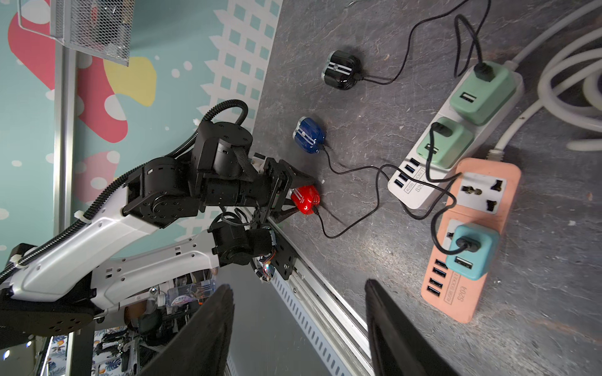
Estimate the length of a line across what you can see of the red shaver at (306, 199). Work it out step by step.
Actual size: about 5.1 cm
Opposite edges: (296, 206), (318, 192)
Apparent size = sqrt((318 - 296)^2 + (206 - 192)^2) = 26 px
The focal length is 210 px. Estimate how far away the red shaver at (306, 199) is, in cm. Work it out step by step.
Distance from the camera = focal length * actual size / apparent size = 210 * 5.1 / 26 = 41.2 cm
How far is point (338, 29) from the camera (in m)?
0.419
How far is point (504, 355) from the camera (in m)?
0.215
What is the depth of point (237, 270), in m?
0.690
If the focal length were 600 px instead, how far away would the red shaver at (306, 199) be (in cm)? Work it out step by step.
Distance from the camera = focal length * actual size / apparent size = 600 * 5.1 / 26 = 117.7 cm
